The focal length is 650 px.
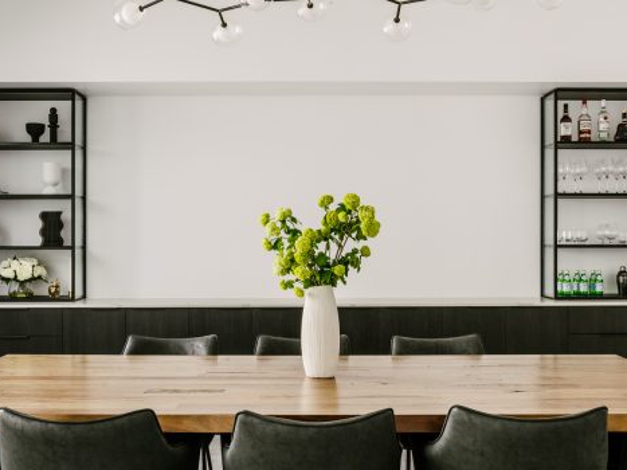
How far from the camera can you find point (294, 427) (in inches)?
69.6

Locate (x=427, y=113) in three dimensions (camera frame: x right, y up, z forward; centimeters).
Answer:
(83, 88, 469)

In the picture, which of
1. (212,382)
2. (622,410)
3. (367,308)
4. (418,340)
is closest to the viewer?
(622,410)

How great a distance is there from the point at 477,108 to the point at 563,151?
2.27 feet

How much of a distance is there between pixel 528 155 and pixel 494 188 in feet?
1.12

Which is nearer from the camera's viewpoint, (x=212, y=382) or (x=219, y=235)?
(x=212, y=382)

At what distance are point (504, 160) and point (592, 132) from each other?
2.21 ft

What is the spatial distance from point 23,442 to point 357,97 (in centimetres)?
346

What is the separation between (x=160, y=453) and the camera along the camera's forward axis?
1907 millimetres

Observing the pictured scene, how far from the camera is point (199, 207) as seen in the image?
4746 mm

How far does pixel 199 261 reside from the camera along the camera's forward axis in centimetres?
475

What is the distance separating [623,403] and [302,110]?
10.6 ft

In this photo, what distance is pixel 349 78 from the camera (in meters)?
4.33

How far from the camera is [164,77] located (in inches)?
172

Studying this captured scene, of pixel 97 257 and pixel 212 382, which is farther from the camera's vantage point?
pixel 97 257

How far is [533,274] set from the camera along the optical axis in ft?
15.3

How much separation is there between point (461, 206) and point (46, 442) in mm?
3485

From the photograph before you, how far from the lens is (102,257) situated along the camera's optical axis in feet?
15.6

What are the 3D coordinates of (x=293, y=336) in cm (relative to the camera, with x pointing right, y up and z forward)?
(-13, -66, 422)

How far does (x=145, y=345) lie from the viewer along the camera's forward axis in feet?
10.7

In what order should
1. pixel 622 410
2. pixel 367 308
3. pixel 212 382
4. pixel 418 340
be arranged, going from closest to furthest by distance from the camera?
pixel 622 410, pixel 212 382, pixel 418 340, pixel 367 308

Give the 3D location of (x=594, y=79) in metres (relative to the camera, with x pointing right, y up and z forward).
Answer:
(1.89, 1.04, 4.31)

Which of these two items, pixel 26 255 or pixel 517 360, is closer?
pixel 517 360
